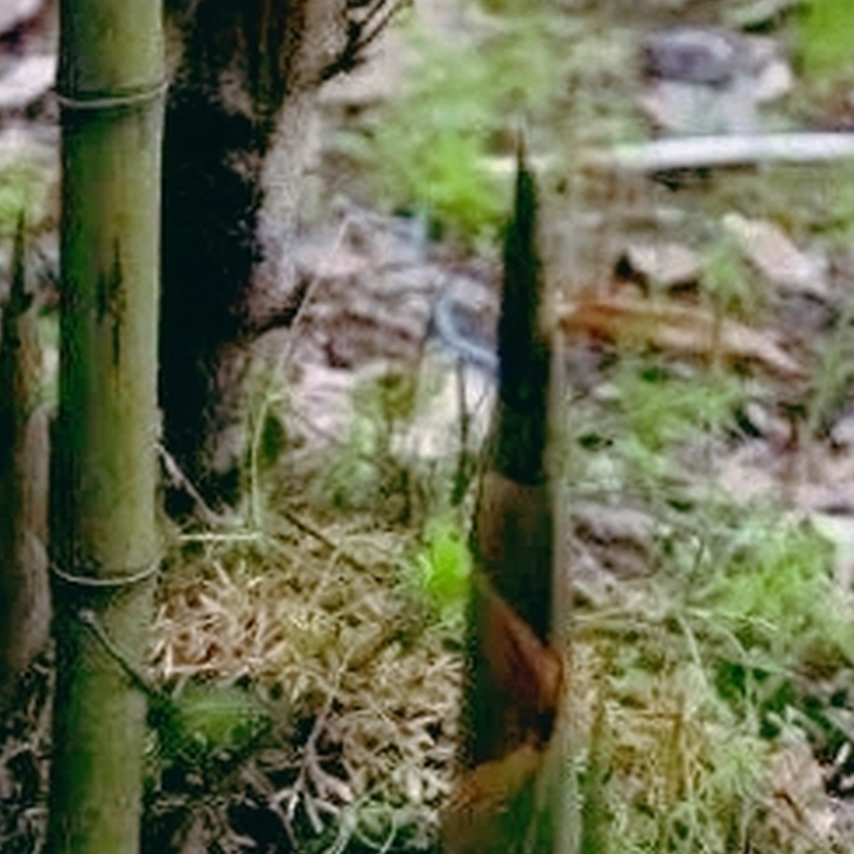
**Find the depth of the thin bamboo stem @ <15, 495>.
(A) 11 ft
(B) 5 ft**
(B)

**what is distance of the fallen branch to the camera
(A) 4 ft
(B) 11 ft
(C) 7 ft
(D) 17 ft**
(C)

